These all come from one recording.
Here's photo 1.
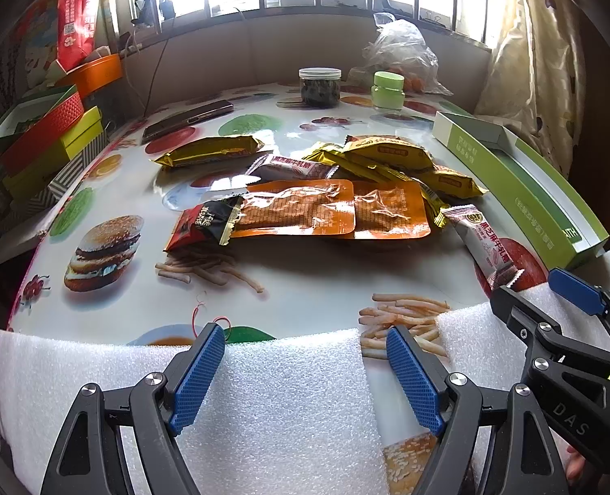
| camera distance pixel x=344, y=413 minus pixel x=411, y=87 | -380 mm. |
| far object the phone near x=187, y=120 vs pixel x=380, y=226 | The phone near x=187, y=120. |
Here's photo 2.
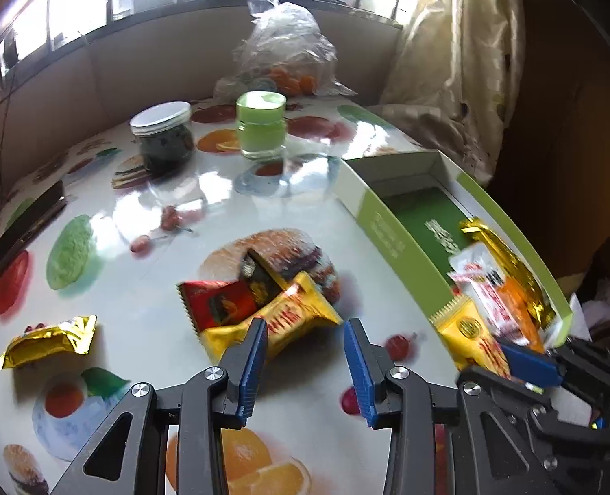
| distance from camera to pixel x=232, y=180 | 232 mm. |
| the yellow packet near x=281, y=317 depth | 130 mm. |
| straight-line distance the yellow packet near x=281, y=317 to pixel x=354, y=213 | 115 mm. |
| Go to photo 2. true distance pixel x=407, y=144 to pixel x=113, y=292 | 389 mm. |
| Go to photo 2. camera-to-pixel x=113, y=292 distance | 145 mm. |
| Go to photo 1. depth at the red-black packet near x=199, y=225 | 147 mm. |
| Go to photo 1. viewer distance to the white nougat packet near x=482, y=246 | 137 mm. |
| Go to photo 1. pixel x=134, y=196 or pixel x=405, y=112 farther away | Pixel x=405, y=112. |
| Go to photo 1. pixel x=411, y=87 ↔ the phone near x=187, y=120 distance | 493 mm. |
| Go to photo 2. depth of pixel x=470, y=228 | 208 mm. |
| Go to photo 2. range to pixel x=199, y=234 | 187 mm. |
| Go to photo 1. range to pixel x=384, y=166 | 182 mm. |
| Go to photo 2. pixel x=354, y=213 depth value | 208 mm. |
